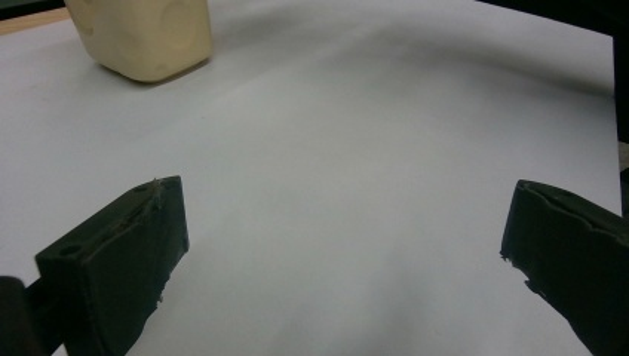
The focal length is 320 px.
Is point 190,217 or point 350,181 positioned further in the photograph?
point 350,181

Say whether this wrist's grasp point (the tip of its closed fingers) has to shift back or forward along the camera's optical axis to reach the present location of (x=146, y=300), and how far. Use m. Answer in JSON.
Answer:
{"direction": "back", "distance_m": 0.043}

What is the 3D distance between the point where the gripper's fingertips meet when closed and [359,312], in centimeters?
6.2

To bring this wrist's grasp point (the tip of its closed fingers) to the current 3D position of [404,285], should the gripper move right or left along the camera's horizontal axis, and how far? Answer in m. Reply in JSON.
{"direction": "right", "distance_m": 0.034}

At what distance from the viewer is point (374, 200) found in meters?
0.191

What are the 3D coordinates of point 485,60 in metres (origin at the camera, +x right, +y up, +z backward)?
(0.186, 0.129, -0.348)

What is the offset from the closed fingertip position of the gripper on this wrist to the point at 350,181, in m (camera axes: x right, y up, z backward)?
(0.013, 0.005, -0.088)

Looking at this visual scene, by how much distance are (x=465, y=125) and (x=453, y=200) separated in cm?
8.9

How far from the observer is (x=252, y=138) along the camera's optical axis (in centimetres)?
22.3

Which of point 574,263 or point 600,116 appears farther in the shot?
point 600,116

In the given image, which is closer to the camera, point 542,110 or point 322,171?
point 322,171

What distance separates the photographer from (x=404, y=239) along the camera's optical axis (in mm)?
174

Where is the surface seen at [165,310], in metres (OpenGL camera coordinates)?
(-0.064, -0.057, -0.137)

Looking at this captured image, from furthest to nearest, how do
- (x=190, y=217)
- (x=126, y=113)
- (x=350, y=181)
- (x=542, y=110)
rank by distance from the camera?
1. (x=542, y=110)
2. (x=126, y=113)
3. (x=350, y=181)
4. (x=190, y=217)

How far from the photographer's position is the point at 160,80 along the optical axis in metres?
0.264

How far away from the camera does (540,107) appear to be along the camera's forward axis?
11.27 inches

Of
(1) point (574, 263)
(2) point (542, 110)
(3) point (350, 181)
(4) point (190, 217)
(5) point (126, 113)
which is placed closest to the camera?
(1) point (574, 263)

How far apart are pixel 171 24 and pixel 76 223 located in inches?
6.23

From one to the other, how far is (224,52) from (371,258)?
246 millimetres

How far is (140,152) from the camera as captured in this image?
0.204 meters

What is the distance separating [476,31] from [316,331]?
42.1 centimetres

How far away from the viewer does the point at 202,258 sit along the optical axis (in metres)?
0.156

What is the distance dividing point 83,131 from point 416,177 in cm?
22.2

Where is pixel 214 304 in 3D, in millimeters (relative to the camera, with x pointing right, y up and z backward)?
(-44, -56, -141)

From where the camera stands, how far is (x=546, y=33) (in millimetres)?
423

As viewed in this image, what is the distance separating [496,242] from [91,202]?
0.223 m

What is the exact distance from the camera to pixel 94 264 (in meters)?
0.056
